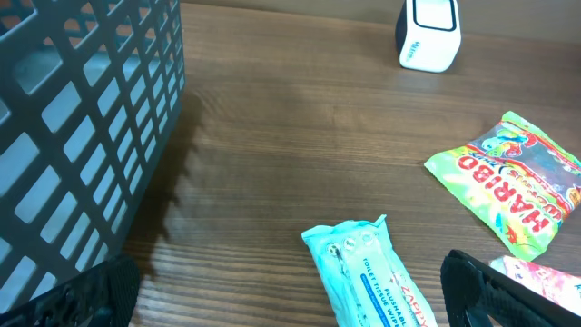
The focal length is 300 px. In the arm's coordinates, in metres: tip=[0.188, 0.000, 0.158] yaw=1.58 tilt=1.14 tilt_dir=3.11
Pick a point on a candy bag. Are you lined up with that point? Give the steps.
Candy bag: pixel (511, 175)
Going straight down, the gripper lands: below the image
Error right in the image ≈ 0.268 m
Error up in the image ≈ 0.170 m
Image right, in the arm's axes = (cos(yaw), sin(yaw)) = (cos(1.58), sin(1.58)) = (-0.009, 1.000)
Image up, in the arm's axes = (-sin(yaw), cos(yaw)) = (-1.000, -0.009)
Move = error right × image right + error up × image up = 0.268 × (-0.009, 1.000) + 0.170 × (-1.000, -0.009) = (-0.172, 0.266) m
New position = tip + move = (0.188, 0.000) + (-0.172, 0.266) = (0.016, 0.266) m
Distance to move = √((-0.172)² + 0.266²) = 0.317 m
Lined up (within 0.02 m)? 0.317 ≥ 0.02, so no
